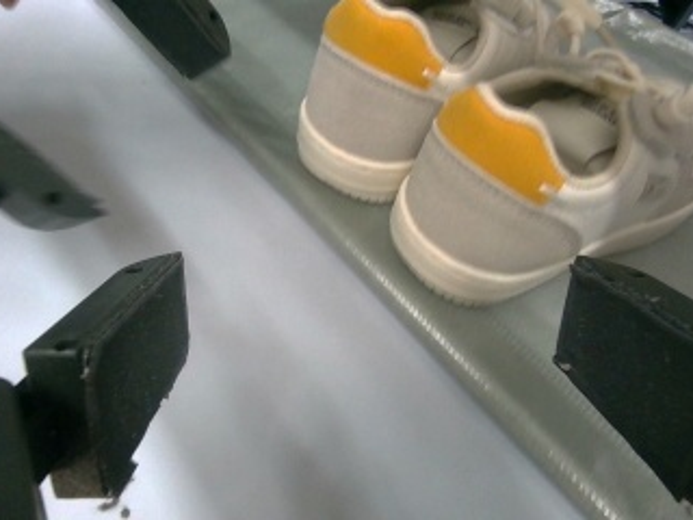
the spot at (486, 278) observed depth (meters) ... 0.156
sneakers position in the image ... (505, 163)
